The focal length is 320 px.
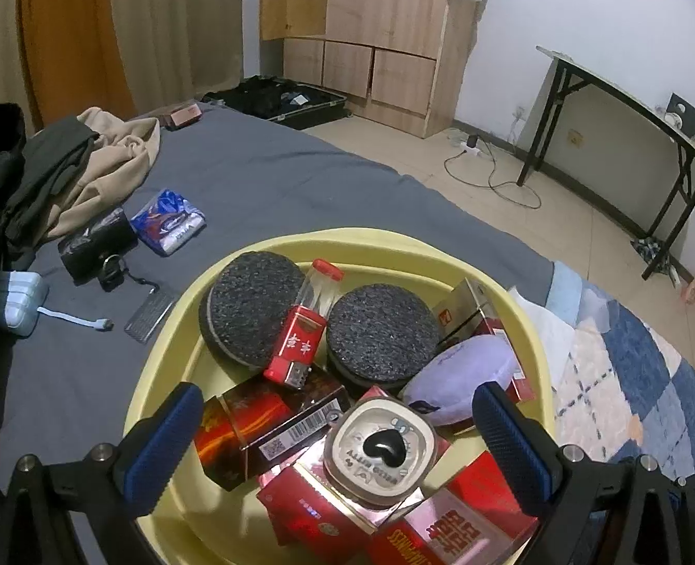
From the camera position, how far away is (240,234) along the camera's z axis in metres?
0.285

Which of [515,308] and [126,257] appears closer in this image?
[515,308]

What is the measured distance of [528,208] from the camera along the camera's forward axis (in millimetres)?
1277

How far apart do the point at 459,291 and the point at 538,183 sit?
1.701 metres

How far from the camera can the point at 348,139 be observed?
4.952 ft

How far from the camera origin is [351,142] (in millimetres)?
1485

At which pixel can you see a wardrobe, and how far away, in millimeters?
(387, 30), 1276 millimeters

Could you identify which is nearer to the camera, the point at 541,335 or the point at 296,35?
the point at 541,335

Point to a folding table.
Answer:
[651,123]

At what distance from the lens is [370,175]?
0.355 meters

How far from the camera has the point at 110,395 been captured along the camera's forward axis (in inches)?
7.03

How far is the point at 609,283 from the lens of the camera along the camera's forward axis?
40.21 inches

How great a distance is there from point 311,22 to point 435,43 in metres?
0.901

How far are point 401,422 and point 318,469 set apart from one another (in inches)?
1.96

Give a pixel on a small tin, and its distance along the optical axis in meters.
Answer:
[381,450], 0.114 meters

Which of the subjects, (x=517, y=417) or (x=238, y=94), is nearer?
(x=517, y=417)

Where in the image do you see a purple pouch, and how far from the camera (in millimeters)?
(464,372), 135 millimeters

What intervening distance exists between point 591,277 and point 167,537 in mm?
1440

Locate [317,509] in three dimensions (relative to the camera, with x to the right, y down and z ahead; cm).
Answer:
(-1.3, 10.6, 12.1)

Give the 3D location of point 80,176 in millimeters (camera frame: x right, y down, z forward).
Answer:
(-323, -134, 269)

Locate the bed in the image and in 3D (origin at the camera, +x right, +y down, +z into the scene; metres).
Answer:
(257, 170), at (-0.105, -0.133, 0.350)

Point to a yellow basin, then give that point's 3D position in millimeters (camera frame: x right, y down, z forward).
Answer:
(169,326), at (-119, 28, 188)

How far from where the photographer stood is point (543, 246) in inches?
43.58
